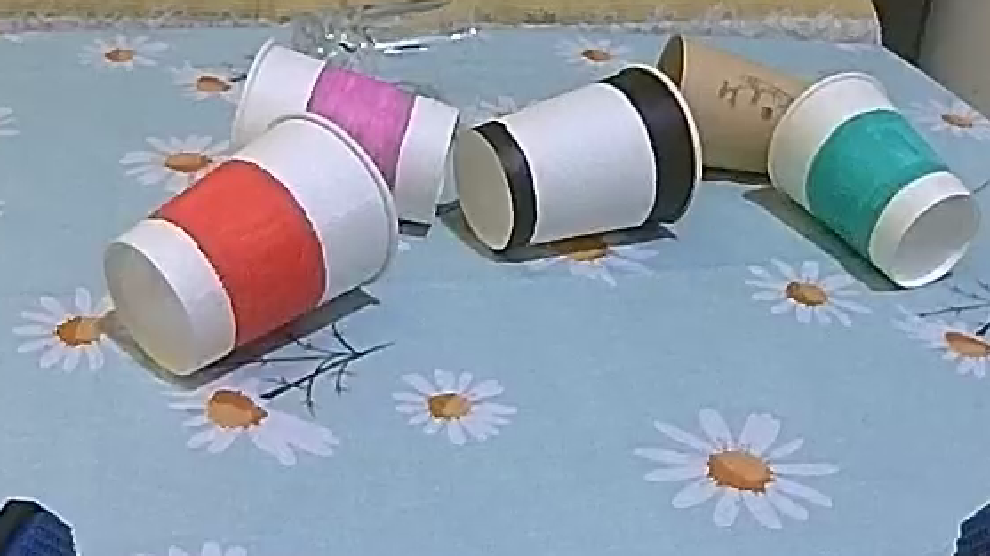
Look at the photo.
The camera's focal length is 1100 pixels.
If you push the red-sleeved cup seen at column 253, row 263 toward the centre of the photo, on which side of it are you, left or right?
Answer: Left
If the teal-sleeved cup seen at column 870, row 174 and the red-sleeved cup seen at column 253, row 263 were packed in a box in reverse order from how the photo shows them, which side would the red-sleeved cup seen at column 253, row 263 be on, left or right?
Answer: Right
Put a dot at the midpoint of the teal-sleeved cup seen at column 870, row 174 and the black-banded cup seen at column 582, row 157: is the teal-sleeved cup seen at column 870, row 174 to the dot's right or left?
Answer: Right
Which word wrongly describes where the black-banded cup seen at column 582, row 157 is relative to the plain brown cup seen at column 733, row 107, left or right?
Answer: Right
